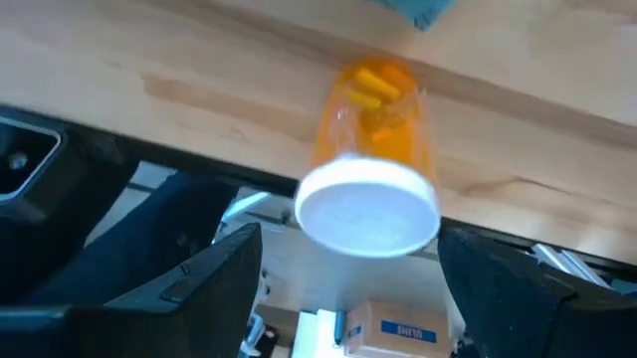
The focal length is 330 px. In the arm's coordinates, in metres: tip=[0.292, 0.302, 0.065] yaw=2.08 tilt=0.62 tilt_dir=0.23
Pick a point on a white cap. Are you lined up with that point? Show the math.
White cap: pixel (368, 209)
Going straight down, the gripper lands at: (355, 234)
Offset right in the picture ≈ 0.002 m
Offset up in the picture ≈ 0.015 m
Picture right, in the arm's axes = (cos(yaw), sin(yaw)) = (cos(2.08), sin(2.08)) = (-0.487, 0.873)
Picture up, in the arm's axes = (-sin(yaw), cos(yaw)) = (-0.873, -0.487)
Move = offset right * picture right + offset up * picture up = 0.002 * (-0.487, 0.873) + 0.015 * (-0.873, -0.487) = (-0.014, -0.006) m
New position = tip + move = (0.292, 0.302) + (-0.014, -0.006) = (0.278, 0.296) m
Length of the move = sqrt((-0.014)^2 + (-0.006)^2) = 0.015 m
Lined up (within 0.02 m)? 0.015 < 0.02, so yes
